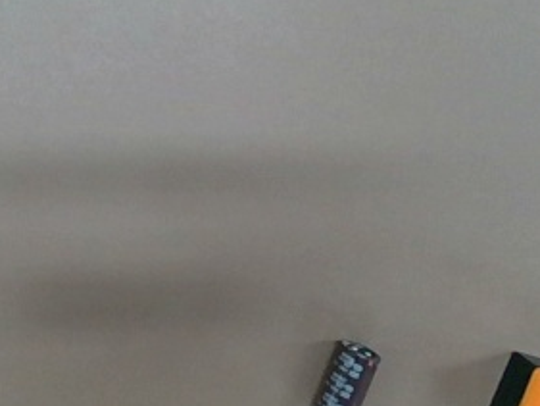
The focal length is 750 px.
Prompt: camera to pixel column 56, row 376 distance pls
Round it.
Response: about 53 centimeters

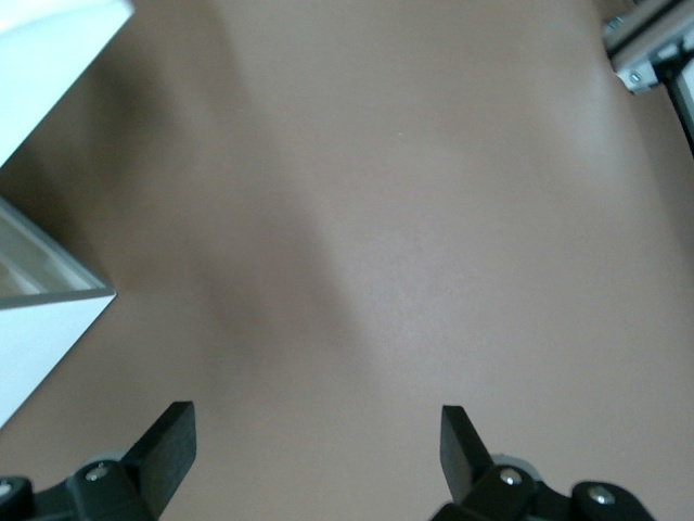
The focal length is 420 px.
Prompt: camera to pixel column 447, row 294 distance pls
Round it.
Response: about 43 centimeters

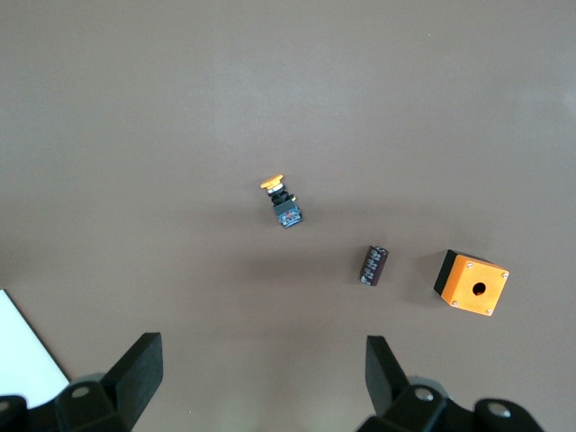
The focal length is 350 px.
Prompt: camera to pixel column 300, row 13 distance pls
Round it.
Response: about 51 centimeters

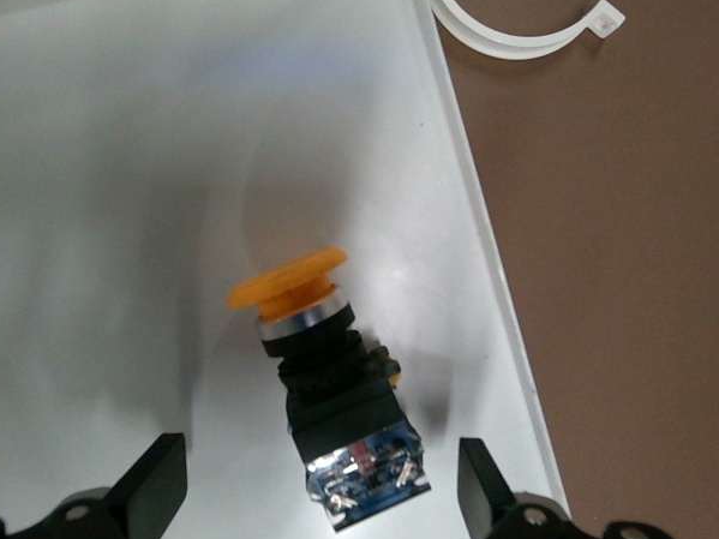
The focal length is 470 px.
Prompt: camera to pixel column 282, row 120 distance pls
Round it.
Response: about 16 centimeters

